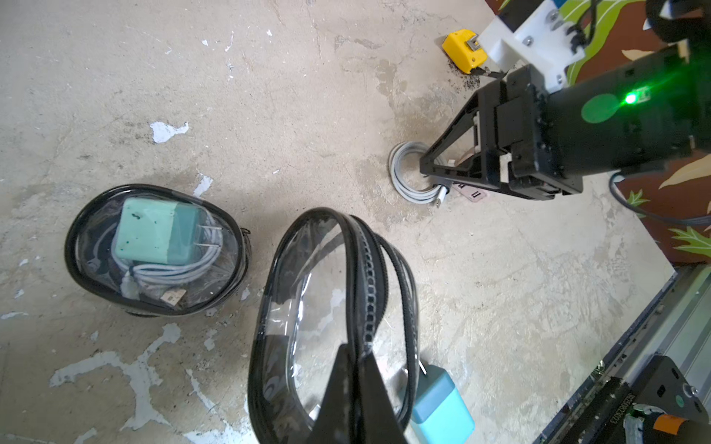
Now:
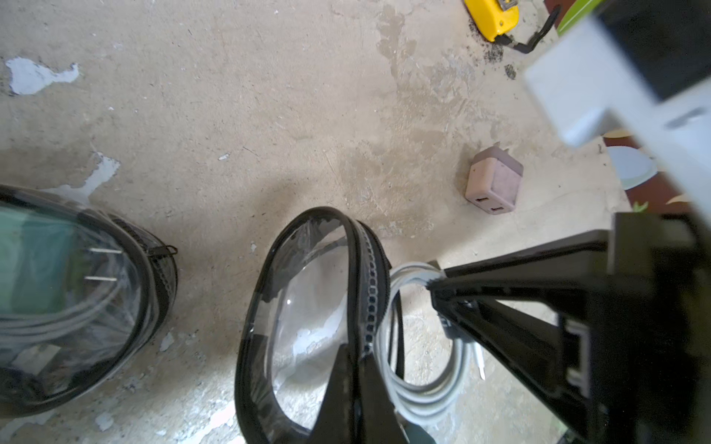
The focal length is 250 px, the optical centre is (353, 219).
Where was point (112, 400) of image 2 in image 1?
[213, 330]
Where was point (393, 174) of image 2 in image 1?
[397, 176]
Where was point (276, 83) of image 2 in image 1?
[307, 121]
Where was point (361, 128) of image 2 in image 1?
[370, 146]
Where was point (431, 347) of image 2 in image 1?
[440, 307]
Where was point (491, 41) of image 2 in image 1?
[468, 73]
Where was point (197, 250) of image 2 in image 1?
[262, 233]
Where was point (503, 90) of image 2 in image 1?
hidden
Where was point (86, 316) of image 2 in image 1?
[202, 269]
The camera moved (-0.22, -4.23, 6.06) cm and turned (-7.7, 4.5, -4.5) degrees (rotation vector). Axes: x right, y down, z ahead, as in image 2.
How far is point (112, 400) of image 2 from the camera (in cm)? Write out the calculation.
In image 1: (213, 330)
Lens distortion: small, but non-square pixels can throw off triangulation
Depth by eye ≈ 12.7 cm
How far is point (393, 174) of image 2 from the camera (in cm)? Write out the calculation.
In image 1: (397, 176)
Lens distortion: small
With the camera's turn undone = (397, 176) rotated by (7.7, -4.5, 4.5) degrees = (383, 144)
Parallax in y = 144 − 174 = -30 px
Pixels from centre = 144 − 219 = -75 px
Depth = (focal length × move down − pixels from centre × move ahead) ÷ parallax = (250 × (-4.23) − (-75) × 6.06) ÷ (-30) = (-1057.5 − (-454.5)) ÷ (-30) = -603 ÷ (-30) = 20.1 cm
